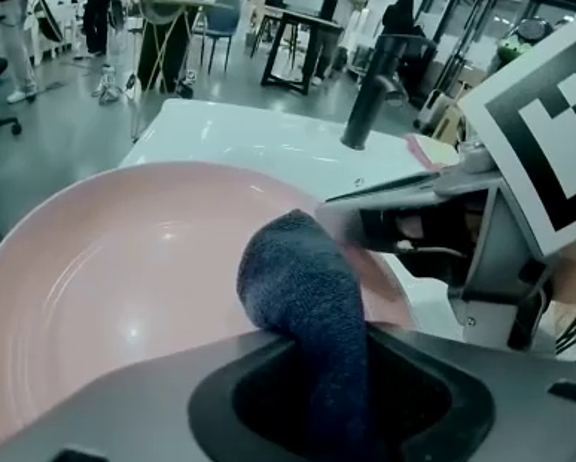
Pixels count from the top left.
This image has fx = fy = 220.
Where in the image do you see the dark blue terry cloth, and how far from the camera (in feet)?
[305, 283], 0.3ft
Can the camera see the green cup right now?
Nope
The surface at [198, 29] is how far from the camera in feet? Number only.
5.8
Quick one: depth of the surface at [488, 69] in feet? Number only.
6.7
